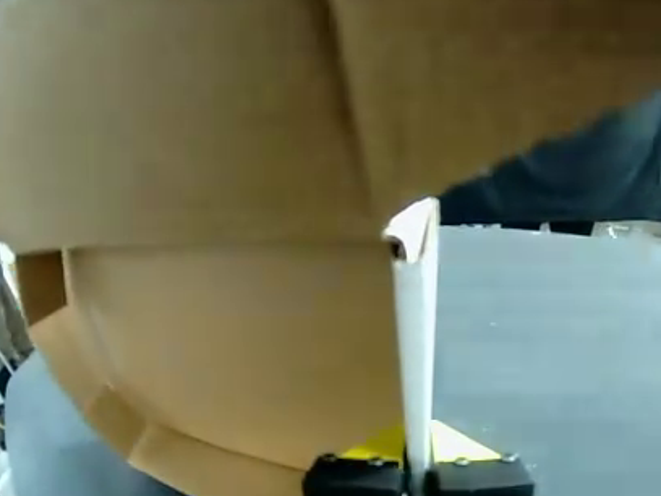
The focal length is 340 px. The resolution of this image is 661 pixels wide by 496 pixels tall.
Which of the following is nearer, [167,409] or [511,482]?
[511,482]

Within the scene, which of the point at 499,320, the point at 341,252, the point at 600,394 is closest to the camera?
the point at 341,252

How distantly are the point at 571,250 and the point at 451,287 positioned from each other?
7.90 inches

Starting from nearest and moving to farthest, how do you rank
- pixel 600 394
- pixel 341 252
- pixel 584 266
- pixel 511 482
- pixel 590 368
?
1. pixel 511 482
2. pixel 341 252
3. pixel 600 394
4. pixel 590 368
5. pixel 584 266

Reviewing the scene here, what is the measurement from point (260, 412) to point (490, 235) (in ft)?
1.48

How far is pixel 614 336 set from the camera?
205 millimetres

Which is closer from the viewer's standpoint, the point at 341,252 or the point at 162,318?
the point at 341,252

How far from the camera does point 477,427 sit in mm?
173

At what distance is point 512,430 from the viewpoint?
161 millimetres

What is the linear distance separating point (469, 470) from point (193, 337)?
0.370 feet

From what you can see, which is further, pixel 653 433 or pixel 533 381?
pixel 533 381

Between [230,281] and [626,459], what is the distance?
22.2 cm

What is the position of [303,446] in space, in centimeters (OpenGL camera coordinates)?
(-1.7, -8.8, -13.6)

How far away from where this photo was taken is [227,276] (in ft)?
0.36

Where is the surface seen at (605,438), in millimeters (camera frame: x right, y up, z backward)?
(157, -112, -127)

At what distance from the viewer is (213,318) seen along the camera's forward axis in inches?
4.72

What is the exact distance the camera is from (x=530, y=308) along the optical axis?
10.89 inches

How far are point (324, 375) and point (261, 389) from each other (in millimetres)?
34

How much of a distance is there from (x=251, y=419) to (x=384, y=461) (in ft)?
0.28

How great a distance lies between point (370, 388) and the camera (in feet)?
0.35

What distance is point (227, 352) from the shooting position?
12.5 cm

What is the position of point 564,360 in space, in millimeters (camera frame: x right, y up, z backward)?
(174, -83, -201)

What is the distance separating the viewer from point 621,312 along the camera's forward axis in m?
0.23
